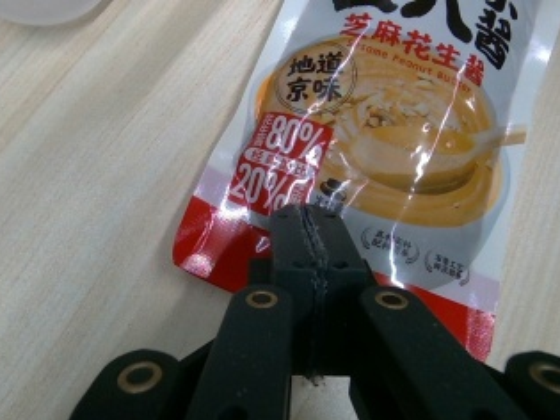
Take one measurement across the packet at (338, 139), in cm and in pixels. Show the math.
Actual span: about 9.3 cm
Edge pixels: (233, 116), (514, 178)
Span in pixels = sqrt((514 - 233)^2 + (178 - 116)^2) = 288 px
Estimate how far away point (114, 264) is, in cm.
10.9
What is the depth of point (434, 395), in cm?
4.9
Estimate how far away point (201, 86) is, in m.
0.126
